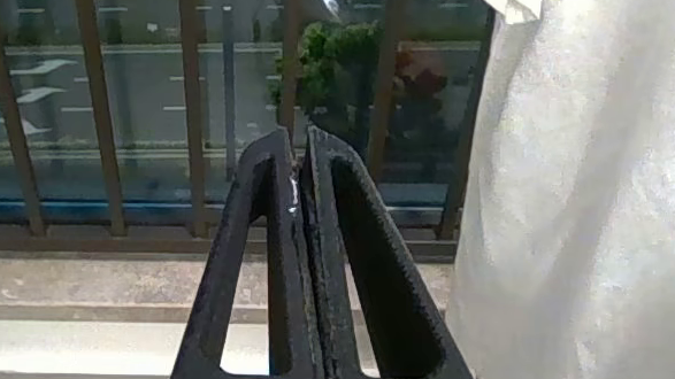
Q1. For the log: distance between the surface at (376, 132) and the surface at (577, 368), in cm?
A1. Best guess: 54 cm.

Q2. Looking at this photo, would you say the surface at (587, 179) is nearer to the camera than the surface at (64, 203)? True or false?
A2. True

Q3. Which has the larger depth value, the surface at (376, 132) or the surface at (631, 107)?
A3. Probably the surface at (376, 132).

Q4. what is distance of the surface at (219, 12) to the camera
In cm, please.
A4. Somewhere near 94 cm.

Q5. Find the distance between the surface at (577, 368) and the camera. In cm, please.
A5. I'd say 58 cm.

Q6. how far away is the surface at (566, 78) from the camera in this shot
In cm, please.
A6. The surface at (566, 78) sits about 51 cm away.

Q7. If you stretched a string from the surface at (64, 203) straight to the surface at (219, 12), how long would it be, in cm?
A7. It comes to 41 cm.

Q8. Give an estimate of the distance between the surface at (587, 179) and the surface at (566, 78). In cm, please.
A8. Around 7 cm, point to point.

